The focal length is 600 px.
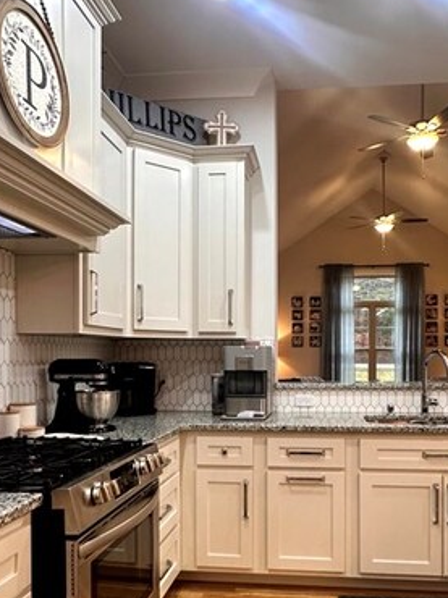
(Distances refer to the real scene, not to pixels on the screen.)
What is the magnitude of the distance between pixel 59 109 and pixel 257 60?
1.92 metres

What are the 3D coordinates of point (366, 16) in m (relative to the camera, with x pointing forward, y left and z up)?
(3.19, -0.73, 1.40)

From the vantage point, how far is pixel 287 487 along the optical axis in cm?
299

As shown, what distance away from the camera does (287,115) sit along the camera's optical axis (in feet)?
17.4

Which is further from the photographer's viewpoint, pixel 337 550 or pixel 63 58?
pixel 337 550

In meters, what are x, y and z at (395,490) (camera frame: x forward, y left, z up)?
(2.89, -0.87, -0.98)

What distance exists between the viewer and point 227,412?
11.0 ft

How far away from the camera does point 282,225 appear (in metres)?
8.37

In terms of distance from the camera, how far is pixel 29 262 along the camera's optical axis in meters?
2.76

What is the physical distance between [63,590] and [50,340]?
1753 mm

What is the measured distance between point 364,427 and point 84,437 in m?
1.37

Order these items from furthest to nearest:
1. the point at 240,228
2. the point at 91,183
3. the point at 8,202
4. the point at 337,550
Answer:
the point at 240,228
the point at 337,550
the point at 91,183
the point at 8,202

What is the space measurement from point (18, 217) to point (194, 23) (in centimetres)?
186

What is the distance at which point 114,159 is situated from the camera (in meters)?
3.03

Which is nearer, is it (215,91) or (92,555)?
(92,555)

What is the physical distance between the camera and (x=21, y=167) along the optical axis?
183cm

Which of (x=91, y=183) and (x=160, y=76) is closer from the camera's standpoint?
(x=91, y=183)

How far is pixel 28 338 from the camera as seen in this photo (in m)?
2.88

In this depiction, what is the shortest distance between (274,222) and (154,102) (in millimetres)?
1038

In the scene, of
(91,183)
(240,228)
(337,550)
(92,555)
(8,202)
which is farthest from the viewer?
(240,228)

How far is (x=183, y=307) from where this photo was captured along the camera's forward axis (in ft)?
11.1

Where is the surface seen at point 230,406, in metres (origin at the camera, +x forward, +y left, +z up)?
(3.34, -0.04, -0.62)

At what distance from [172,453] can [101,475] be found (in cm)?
117
